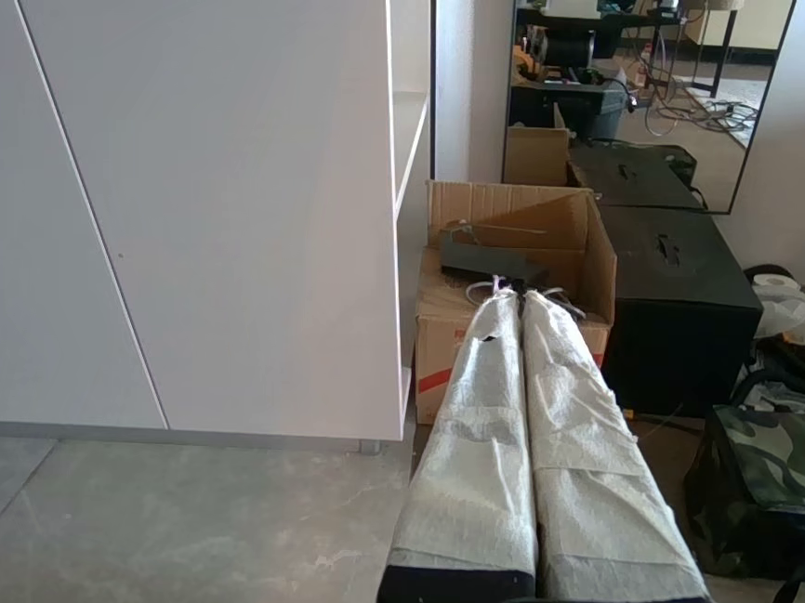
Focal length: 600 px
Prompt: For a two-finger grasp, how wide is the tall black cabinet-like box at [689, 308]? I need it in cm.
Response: I'd put it at 23.3 cm.

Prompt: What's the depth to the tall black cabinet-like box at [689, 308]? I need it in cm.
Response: 97.2 cm from the camera.

